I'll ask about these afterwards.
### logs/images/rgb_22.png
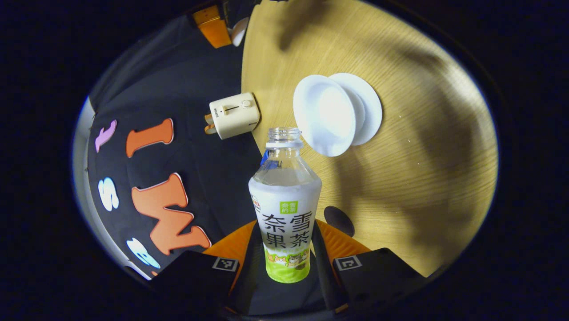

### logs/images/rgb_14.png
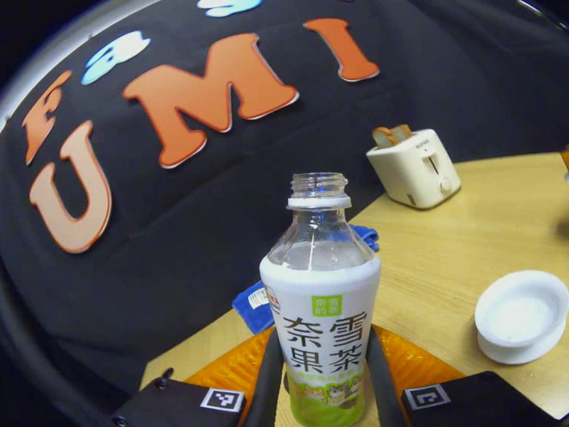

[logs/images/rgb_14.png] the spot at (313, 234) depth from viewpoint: 10.9cm
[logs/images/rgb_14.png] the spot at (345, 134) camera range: 57.5cm
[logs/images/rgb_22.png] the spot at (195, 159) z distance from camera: 51.1cm
